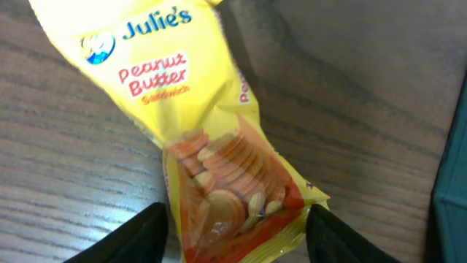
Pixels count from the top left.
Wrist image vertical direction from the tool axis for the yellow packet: Up.
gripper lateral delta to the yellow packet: Left by 26 millimeters.
